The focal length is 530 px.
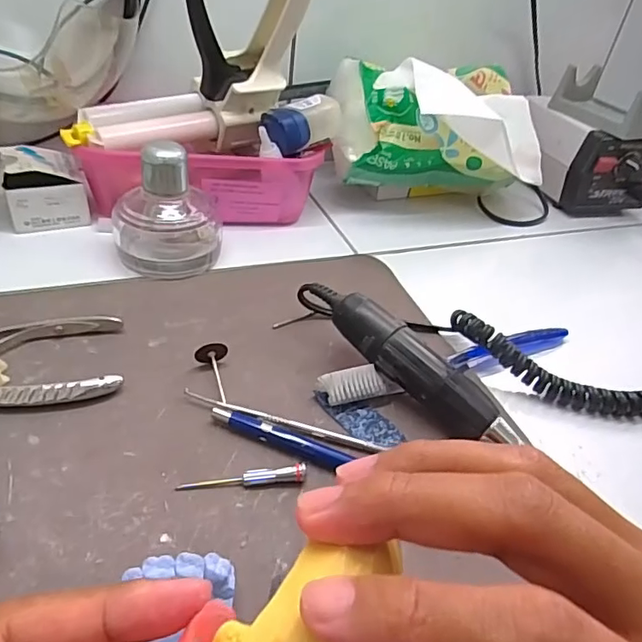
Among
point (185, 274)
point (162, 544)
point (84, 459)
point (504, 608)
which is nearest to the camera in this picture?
point (504, 608)

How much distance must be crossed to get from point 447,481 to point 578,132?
495 millimetres

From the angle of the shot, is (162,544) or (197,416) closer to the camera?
(162,544)

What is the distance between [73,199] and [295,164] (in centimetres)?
17.1

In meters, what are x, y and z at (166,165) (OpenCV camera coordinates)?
(-0.102, -0.103, 0.349)

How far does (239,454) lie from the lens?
261mm

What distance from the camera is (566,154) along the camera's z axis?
523 mm

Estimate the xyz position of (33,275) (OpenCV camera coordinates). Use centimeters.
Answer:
(-19.5, -3.1, 35.9)

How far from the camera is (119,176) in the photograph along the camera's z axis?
1.314 feet

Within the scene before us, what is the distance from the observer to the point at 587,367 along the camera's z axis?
2.032ft

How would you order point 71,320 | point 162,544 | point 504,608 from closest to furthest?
point 504,608 < point 162,544 < point 71,320

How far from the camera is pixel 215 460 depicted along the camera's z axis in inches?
10.16

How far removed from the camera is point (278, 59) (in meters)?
0.417

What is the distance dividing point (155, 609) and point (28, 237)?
353 mm

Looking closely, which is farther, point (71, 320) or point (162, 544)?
point (71, 320)

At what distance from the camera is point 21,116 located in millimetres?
394

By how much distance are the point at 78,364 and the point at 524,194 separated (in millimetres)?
444

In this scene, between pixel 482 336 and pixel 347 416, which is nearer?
pixel 347 416

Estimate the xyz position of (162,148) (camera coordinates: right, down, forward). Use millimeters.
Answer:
(-105, -115, 351)

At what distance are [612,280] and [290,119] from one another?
1.293ft

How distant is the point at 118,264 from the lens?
378mm

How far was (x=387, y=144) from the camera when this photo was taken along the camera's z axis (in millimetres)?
443

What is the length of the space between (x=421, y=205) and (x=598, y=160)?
0.549 ft
